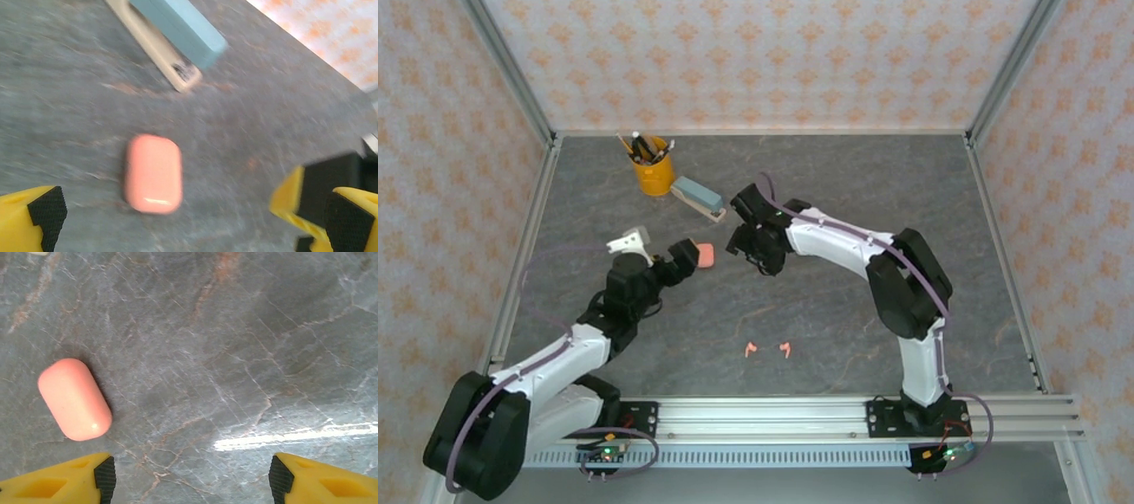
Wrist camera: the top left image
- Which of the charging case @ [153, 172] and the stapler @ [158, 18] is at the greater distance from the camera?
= stapler
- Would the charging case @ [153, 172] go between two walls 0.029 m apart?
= no
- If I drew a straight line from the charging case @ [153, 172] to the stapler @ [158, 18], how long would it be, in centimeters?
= 14.4
